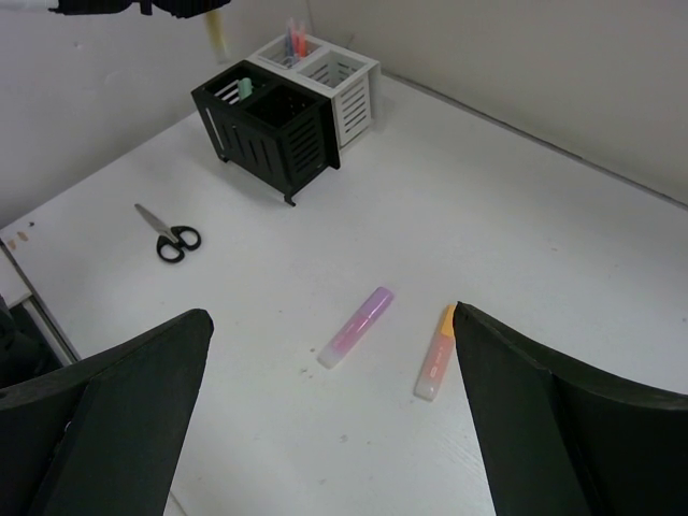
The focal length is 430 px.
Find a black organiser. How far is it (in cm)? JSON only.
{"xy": [277, 133], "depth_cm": 54.8}
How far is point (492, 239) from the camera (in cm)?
57.9
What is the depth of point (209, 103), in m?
0.608
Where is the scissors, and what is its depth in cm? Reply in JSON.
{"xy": [170, 246], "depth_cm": 62.2}
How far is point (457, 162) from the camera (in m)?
0.669
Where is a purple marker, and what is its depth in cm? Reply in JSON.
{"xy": [378, 301], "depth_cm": 53.1}
